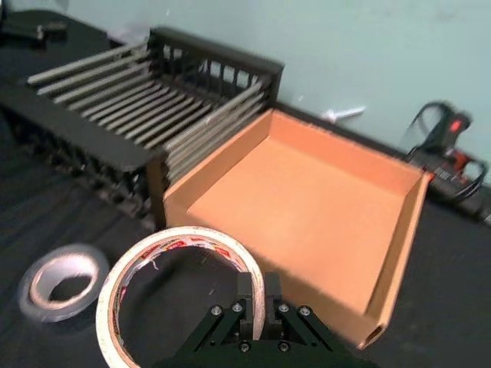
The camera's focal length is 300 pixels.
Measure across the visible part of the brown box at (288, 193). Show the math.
Physical size ≈ 20.4 cm
Edge pixels: (219, 149), (403, 268)
Size in the image = sqrt((403 - 219)^2 + (268 - 149)^2) = 219 px
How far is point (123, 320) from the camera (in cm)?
22.4
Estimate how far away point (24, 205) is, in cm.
29.3
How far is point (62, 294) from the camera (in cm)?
23.3
